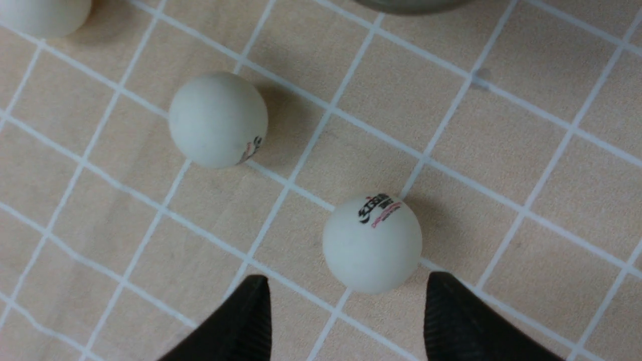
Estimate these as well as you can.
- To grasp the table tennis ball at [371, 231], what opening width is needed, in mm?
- The table tennis ball at [371, 231]: about 38 millimeters.
